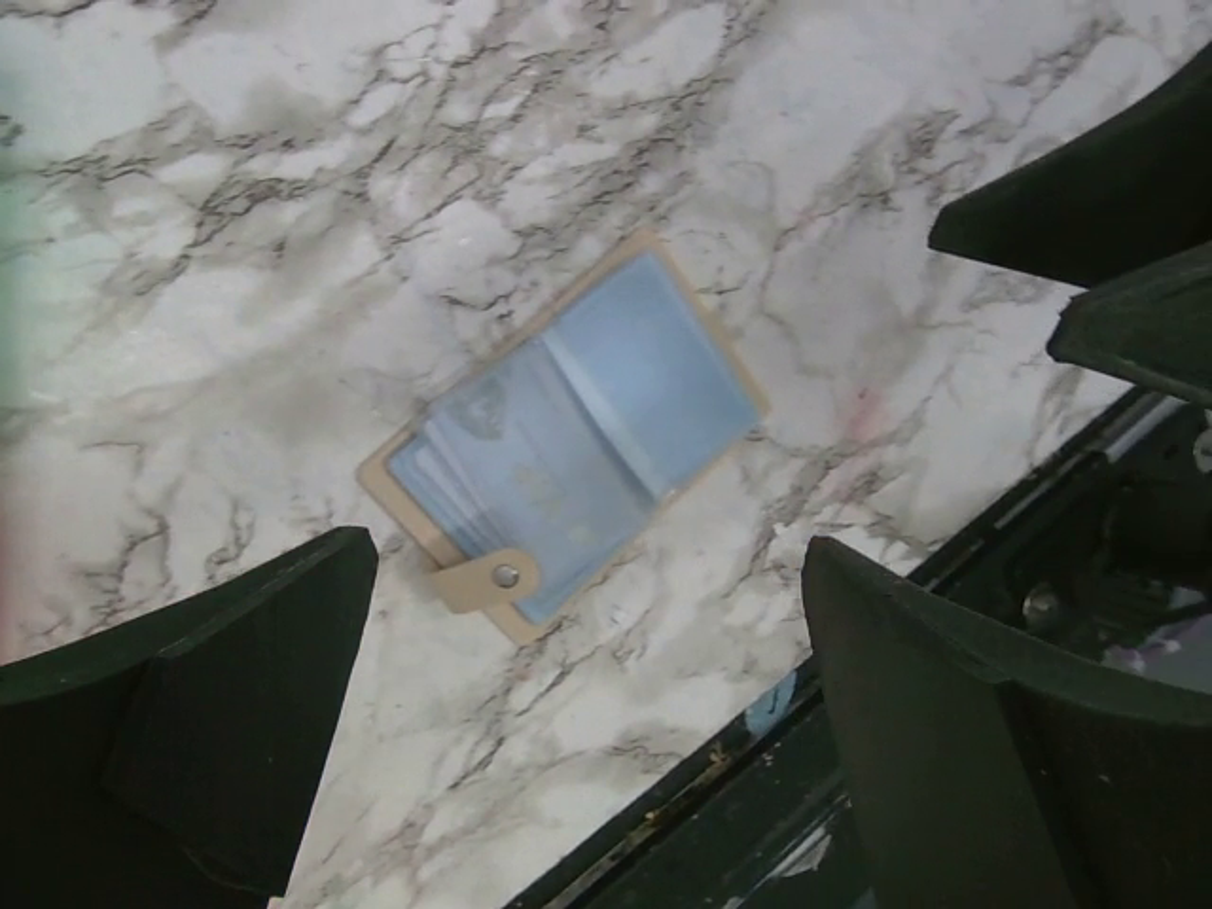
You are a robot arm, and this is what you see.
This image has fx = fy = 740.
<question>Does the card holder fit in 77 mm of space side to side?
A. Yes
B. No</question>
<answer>B.</answer>
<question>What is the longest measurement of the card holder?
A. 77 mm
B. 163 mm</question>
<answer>B.</answer>
